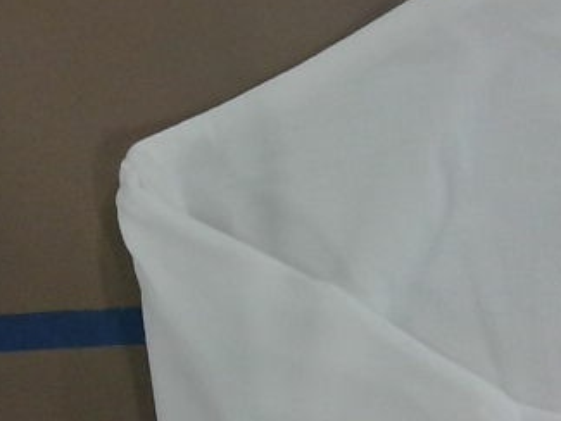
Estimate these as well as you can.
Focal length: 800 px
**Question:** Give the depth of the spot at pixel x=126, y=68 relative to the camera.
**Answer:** ~9.1 inches.

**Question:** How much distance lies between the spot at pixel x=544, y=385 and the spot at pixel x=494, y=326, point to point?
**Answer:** ~0.7 inches.

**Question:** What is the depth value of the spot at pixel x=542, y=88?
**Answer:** ~9.2 inches.

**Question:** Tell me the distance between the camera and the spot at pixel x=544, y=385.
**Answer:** ~8.7 inches.

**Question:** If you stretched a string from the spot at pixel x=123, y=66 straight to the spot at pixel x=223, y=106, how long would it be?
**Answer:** ~1.4 inches.

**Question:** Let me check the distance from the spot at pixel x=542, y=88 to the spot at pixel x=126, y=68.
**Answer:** ~4.7 inches.

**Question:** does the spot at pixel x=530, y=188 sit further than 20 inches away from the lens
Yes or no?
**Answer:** No.

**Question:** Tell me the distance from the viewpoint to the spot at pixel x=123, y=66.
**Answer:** ~9.1 inches.

